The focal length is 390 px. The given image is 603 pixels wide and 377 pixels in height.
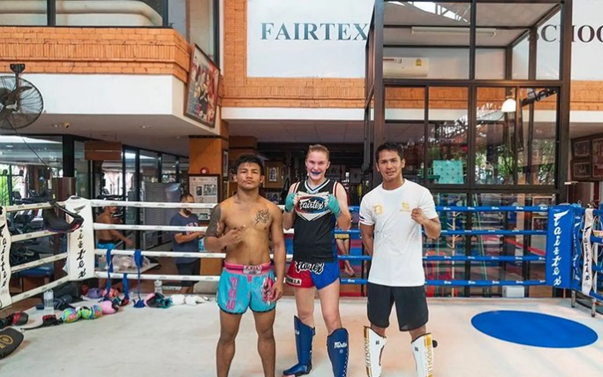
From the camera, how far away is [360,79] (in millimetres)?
6641

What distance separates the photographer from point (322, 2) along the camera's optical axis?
263 inches

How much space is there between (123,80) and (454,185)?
4017 millimetres

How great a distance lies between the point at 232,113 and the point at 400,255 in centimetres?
507

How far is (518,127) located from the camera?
16.4 ft

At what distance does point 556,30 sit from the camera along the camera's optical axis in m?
4.82

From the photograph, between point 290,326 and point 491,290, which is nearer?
point 290,326

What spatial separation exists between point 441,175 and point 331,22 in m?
3.56

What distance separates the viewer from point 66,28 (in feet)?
14.7

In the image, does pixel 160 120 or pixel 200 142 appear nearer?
pixel 160 120

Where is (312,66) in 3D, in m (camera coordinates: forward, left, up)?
(6.70, -0.19, 2.10)

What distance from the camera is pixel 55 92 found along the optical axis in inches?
174

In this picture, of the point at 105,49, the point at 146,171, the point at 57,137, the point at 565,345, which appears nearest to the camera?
the point at 565,345

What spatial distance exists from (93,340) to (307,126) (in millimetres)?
5736

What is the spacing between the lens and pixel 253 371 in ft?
8.63

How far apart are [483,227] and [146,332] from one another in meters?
4.29

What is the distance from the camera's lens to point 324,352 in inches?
115

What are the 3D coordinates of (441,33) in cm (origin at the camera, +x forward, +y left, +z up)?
(588, -211, 235)

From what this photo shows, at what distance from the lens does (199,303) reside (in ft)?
13.3

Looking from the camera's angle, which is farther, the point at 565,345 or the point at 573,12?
the point at 573,12

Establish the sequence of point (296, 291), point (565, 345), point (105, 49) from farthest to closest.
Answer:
point (105, 49) → point (565, 345) → point (296, 291)

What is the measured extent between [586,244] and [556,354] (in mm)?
1480

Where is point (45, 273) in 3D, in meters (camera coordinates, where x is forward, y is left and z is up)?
(5.25, 3.46, -1.15)
